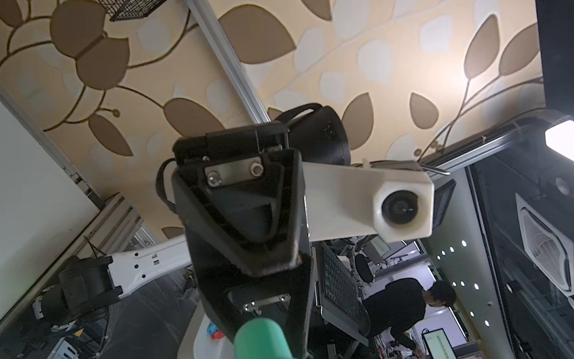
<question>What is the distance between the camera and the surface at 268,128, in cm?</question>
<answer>approximately 18.1 cm</answer>
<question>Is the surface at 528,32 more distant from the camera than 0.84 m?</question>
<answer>no</answer>
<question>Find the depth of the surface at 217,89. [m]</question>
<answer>approximately 0.662 m</answer>
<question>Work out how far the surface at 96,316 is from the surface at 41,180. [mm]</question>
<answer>approximately 303 mm</answer>
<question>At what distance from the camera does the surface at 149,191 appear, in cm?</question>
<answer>approximately 76.4 cm</answer>
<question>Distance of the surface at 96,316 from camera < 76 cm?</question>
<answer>yes</answer>
